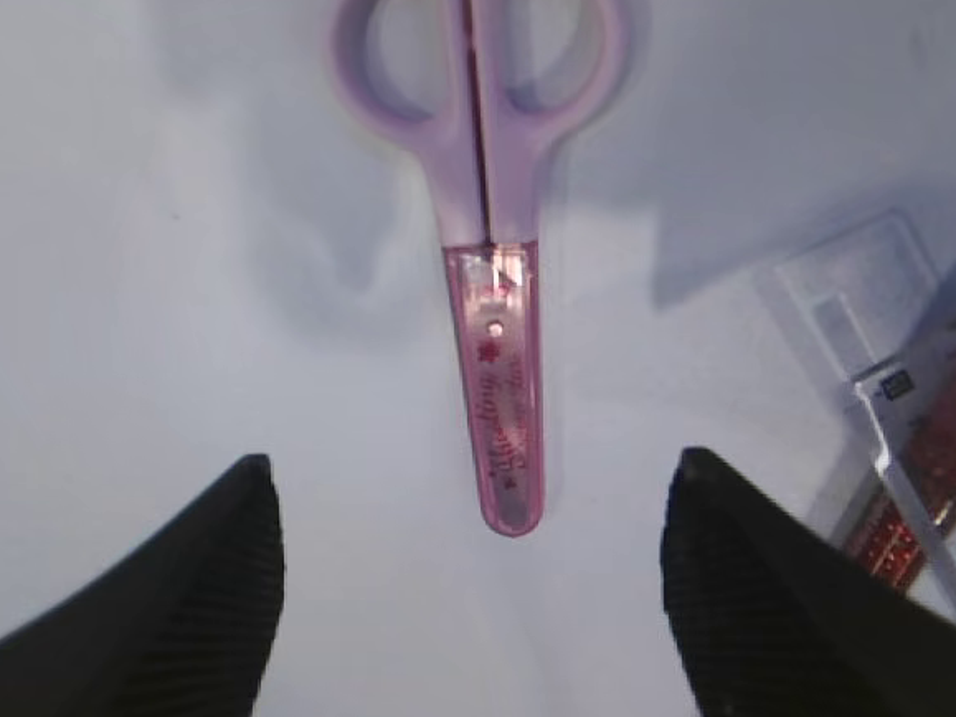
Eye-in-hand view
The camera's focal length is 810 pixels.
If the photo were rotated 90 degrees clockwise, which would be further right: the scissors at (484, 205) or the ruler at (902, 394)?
The scissors

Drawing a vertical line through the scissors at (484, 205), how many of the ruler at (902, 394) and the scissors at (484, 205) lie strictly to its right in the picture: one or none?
One

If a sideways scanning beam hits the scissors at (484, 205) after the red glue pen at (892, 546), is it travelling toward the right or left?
Left

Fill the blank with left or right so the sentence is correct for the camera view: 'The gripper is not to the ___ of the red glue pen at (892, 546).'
Right

